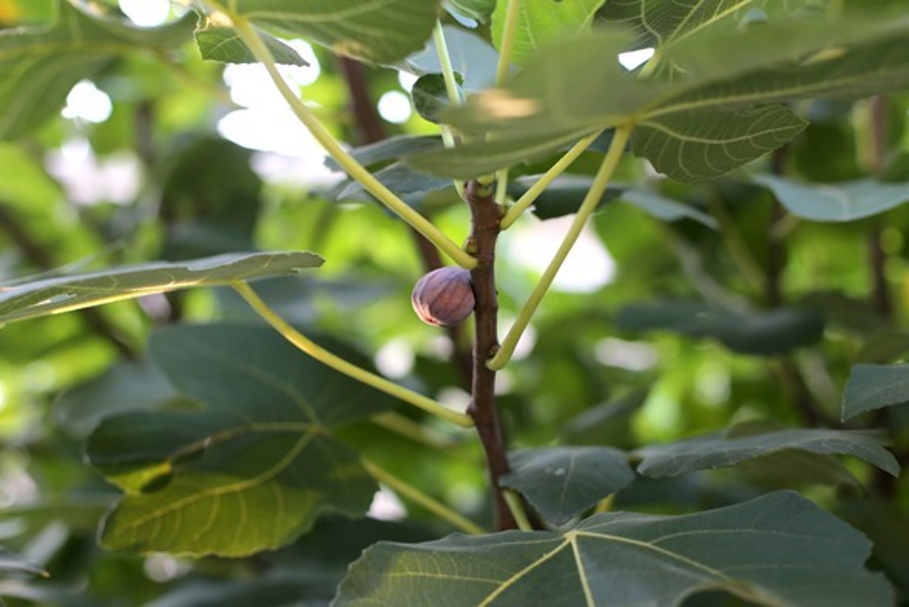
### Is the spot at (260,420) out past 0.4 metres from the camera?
yes

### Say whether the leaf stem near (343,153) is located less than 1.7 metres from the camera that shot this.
yes

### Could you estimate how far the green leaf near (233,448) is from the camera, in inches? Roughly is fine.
around 38 inches

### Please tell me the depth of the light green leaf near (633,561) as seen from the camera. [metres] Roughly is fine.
around 0.73 metres

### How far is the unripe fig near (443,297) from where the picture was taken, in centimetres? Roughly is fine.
around 75 centimetres

